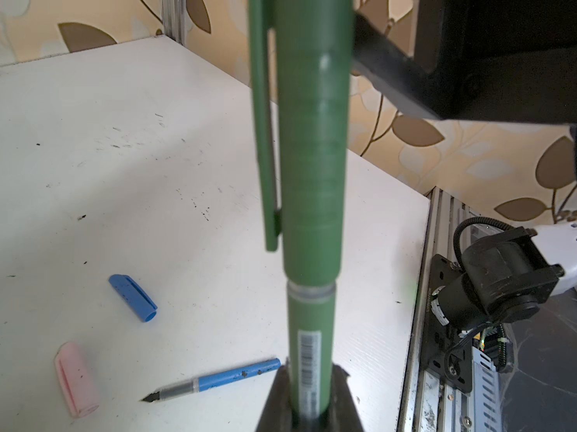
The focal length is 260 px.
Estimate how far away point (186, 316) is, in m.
0.277
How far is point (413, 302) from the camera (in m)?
0.393
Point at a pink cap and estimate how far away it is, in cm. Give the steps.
Position in the image: (76, 382)
Opposite edges: (61, 346), (88, 413)
Apparent size = sqrt((88 - 61)^2 + (413 - 346)^2) = 72 px
True size ≈ 5.9 cm
Depth = focal length * true size / apparent size = 260 * 5.9 / 72 = 21.3 cm
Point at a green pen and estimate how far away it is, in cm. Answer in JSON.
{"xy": [312, 26], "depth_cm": 3.8}
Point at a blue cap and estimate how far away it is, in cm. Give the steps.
Position in the image: (128, 288)
Opposite edges: (115, 274), (153, 317)
Apparent size = sqrt((153 - 115)^2 + (317 - 274)^2) = 57 px
True size ≈ 5.9 cm
Depth = focal length * true size / apparent size = 260 * 5.9 / 57 = 26.9 cm
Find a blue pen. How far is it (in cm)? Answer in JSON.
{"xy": [195, 385], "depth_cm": 24.0}
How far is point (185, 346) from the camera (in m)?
0.261
